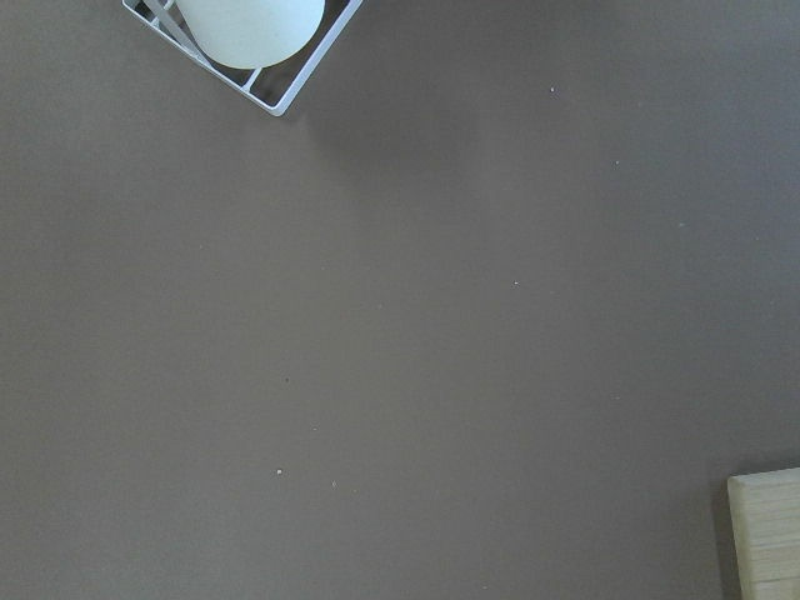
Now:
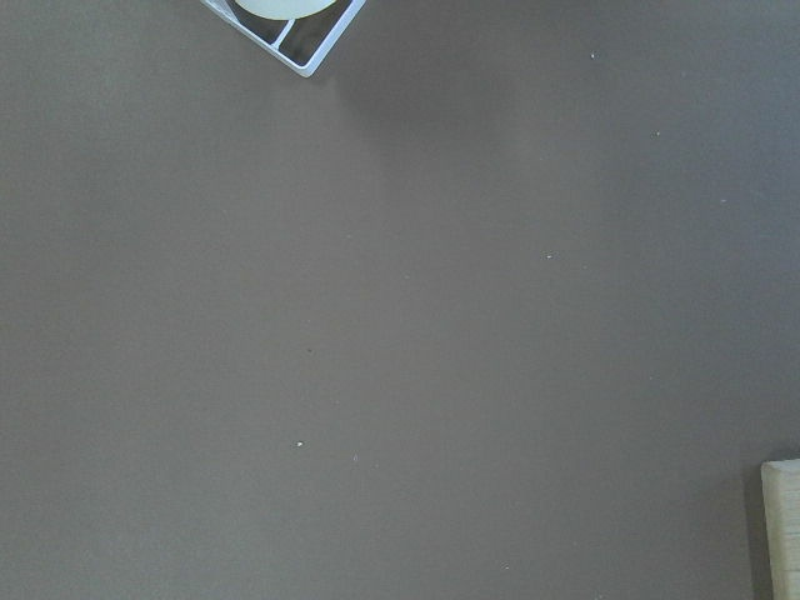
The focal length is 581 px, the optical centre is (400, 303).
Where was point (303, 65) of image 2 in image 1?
[273, 105]
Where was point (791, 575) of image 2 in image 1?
[759, 586]
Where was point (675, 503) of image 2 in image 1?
[645, 518]
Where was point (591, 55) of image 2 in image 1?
[551, 89]
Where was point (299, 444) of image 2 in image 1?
[278, 471]
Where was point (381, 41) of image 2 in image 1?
[349, 80]
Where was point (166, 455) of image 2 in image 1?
[149, 486]
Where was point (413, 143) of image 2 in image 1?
[382, 176]
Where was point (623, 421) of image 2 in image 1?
[592, 441]
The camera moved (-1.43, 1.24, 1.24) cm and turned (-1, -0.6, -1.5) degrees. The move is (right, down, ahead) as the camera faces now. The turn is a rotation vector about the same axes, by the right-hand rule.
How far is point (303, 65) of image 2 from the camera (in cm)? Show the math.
Match in image 1: (273, 105)
Lens distortion: small
Corrected for the turn = (273, 105) rotated by (1, 0.6, 1.5) degrees = (284, 91)
Disparity in y = 91 − 65 = 26 px
Pixels from centre = 91 − 303 = -212 px
Depth = (focal length × move down − pixels from centre × move ahead) ÷ disparity = (581 × 1.24 − (-212) × 1.24) ÷ 26 = (720.44 − (-262.88)) ÷ 26 = 983.32 ÷ 26 = 37.8 cm
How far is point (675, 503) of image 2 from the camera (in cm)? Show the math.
Match in image 1: (645, 518)
Lens distortion: small
Corrected for the turn = (645, 518) rotated by (1, 0.6, 1.5) degrees = (645, 514)
Disparity in x = 645 − 675 = -30 px
Pixels from centre = 645 − 400 = 245 px
Depth = (focal length × move right − pixels from centre × move ahead) ÷ disparity = (581 × (-1.43) − 245 × 1.24) ÷ (-30) = (-830.83 − 303.8) ÷ (-30) = -1134.63 ÷ (-30) = 37.8 cm
